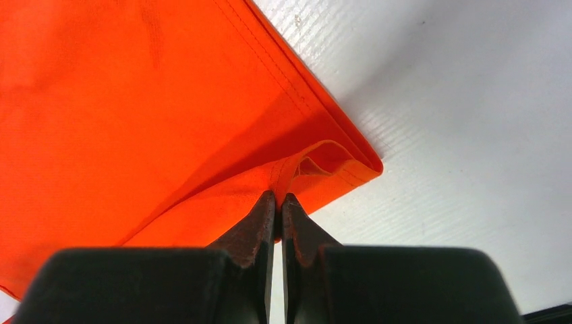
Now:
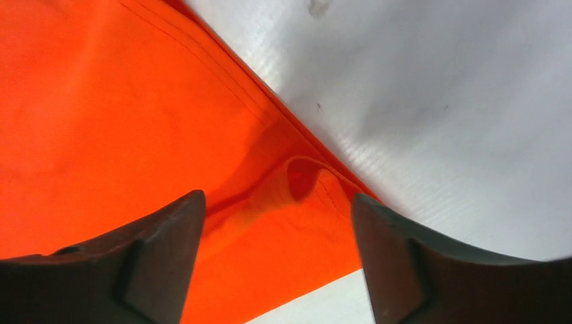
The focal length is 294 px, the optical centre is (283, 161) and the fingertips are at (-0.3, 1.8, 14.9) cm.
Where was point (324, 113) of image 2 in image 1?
[301, 26]
